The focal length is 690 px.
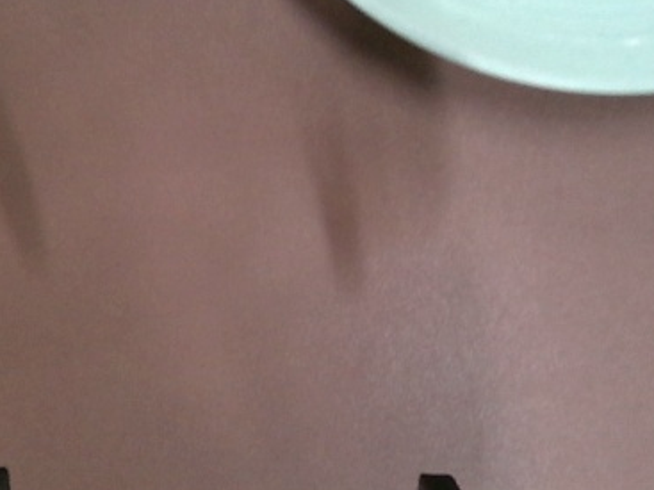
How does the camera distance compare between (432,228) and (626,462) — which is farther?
(626,462)

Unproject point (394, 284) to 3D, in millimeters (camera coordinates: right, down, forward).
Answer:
(19, 12, 206)

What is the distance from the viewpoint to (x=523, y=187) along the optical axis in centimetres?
19.7

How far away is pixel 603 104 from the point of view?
0.190m

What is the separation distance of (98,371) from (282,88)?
10.7 centimetres

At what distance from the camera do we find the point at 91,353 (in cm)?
21.4

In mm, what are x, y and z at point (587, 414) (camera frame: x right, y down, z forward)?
(79, 52, 220)

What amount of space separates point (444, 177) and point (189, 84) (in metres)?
0.075

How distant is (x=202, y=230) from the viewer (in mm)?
201

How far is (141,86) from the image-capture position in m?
0.188

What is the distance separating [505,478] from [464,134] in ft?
0.369

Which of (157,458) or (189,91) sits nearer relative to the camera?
(189,91)

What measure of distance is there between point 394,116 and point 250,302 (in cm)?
6.9

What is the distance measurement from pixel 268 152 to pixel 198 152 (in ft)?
0.065

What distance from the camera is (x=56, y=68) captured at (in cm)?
18.6

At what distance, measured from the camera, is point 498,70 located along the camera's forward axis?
0.524 ft

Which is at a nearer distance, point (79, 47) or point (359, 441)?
point (79, 47)

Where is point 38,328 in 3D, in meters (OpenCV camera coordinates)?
(-0.092, 0.027, 0.212)

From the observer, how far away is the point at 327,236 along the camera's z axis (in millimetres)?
202

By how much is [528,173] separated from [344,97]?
5.5cm

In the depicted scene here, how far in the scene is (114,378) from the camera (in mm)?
217
